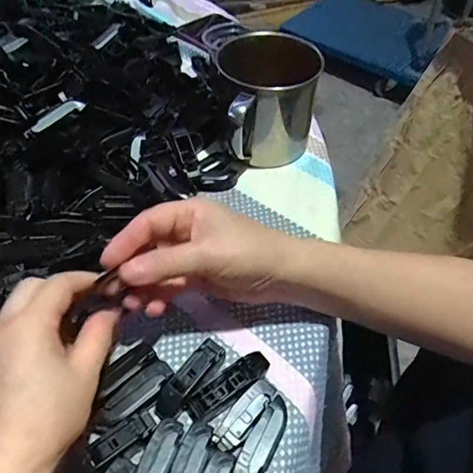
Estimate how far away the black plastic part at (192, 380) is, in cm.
30.1
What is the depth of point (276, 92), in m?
0.380
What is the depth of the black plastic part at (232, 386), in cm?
30.0
